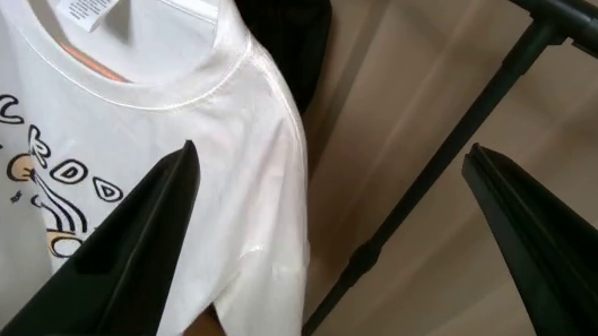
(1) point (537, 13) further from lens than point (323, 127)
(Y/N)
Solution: N
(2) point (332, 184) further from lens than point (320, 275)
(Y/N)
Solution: N
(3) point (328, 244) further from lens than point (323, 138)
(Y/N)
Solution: Y
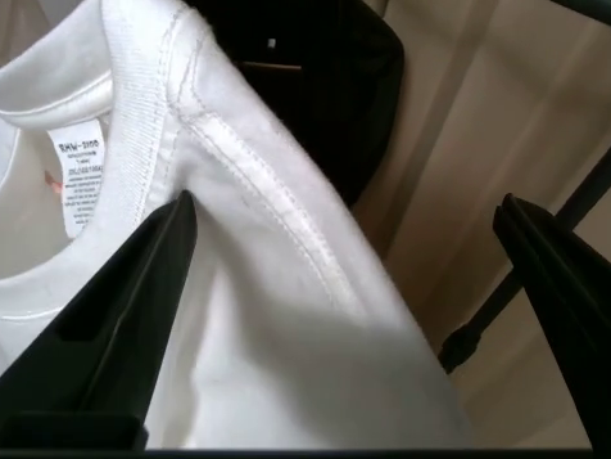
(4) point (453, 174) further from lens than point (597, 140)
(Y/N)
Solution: Y
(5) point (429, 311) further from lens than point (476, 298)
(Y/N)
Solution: Y
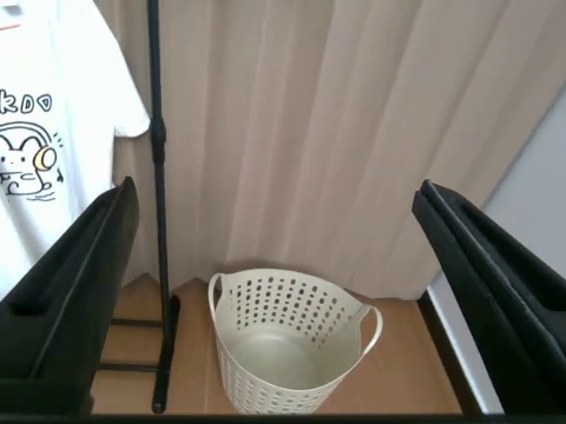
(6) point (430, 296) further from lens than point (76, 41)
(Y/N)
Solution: Y
